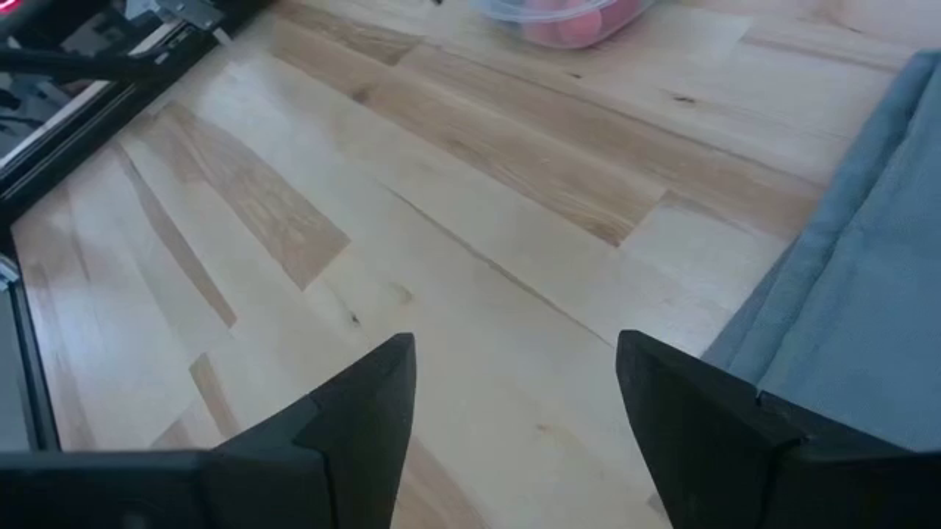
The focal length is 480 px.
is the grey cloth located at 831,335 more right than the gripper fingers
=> yes
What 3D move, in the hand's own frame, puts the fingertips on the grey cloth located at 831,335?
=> right 128 mm / down 33 mm / forward 67 mm
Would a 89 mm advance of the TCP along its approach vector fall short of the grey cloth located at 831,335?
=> no
